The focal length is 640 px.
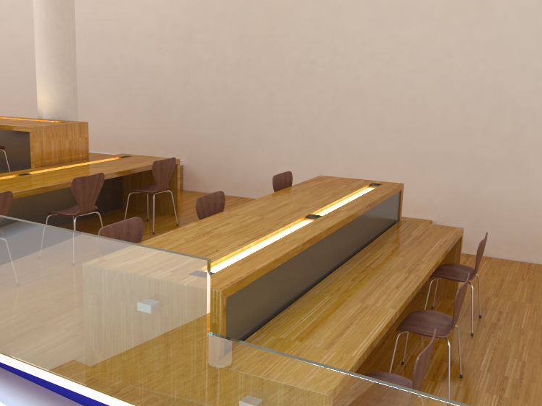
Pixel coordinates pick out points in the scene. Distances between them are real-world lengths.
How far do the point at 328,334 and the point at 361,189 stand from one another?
7.67 feet

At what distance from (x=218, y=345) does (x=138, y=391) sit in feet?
1.81

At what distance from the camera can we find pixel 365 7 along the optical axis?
6842 mm

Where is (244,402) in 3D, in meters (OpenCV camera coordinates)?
(-0.11, 0.81, 2.60)

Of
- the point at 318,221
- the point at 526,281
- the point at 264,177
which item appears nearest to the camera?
the point at 318,221

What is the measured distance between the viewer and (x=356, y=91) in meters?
7.03

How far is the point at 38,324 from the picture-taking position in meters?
3.18

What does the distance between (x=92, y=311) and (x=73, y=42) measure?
4.56 m

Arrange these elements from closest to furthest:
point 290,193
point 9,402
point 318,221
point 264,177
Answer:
point 9,402
point 318,221
point 290,193
point 264,177

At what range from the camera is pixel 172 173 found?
669 centimetres

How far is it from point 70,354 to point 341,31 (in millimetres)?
5003

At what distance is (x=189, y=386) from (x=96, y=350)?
1.79 ft

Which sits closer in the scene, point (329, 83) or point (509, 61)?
point (509, 61)

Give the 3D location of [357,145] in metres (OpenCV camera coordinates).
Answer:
(0.95, -0.63, 7.14)

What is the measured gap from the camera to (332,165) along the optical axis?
23.9 ft

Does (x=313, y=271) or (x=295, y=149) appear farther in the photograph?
(x=295, y=149)

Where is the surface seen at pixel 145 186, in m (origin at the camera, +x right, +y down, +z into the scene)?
(-1.37, -0.18, 6.87)

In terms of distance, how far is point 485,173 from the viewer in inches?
261

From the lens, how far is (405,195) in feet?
23.0

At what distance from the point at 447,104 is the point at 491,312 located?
2.40m

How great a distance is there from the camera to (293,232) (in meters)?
3.74

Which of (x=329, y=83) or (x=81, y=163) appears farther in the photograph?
(x=329, y=83)

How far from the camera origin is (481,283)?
5884 mm
